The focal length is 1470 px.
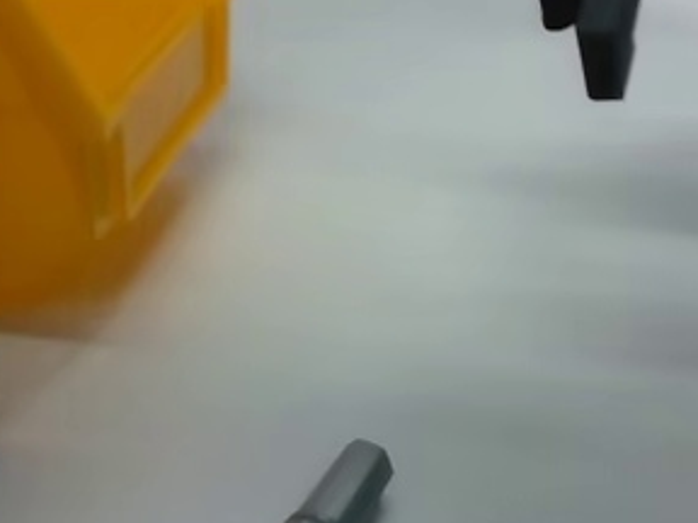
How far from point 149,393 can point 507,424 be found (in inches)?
3.39

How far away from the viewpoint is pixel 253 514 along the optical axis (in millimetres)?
312

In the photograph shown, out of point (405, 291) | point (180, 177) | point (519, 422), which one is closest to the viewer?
point (519, 422)

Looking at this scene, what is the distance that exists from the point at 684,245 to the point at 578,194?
0.044 m

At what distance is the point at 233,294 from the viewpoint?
40.3 cm

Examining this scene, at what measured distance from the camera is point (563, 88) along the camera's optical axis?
1.830ft

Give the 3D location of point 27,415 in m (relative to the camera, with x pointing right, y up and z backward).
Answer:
(-0.076, -0.036, -0.345)

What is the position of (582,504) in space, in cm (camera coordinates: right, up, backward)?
(5.0, -5.2, -32.0)

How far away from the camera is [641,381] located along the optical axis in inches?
14.45

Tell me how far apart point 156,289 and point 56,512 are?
0.345ft

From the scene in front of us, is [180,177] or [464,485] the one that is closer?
[464,485]

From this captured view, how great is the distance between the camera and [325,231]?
0.441 meters

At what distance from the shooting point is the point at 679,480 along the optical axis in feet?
1.081

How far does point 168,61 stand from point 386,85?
15.9cm

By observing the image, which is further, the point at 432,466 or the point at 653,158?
the point at 653,158

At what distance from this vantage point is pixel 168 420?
13.56 inches

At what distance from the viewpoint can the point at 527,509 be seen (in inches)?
12.48

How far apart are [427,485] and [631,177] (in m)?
0.190

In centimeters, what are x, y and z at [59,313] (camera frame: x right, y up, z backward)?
(-7.7, -1.4, -38.9)

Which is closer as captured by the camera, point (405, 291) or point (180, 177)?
point (405, 291)

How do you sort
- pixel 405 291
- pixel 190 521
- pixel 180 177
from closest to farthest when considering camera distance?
pixel 190 521
pixel 405 291
pixel 180 177

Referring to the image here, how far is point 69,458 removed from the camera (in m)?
0.328

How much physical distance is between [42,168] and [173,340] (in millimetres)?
56
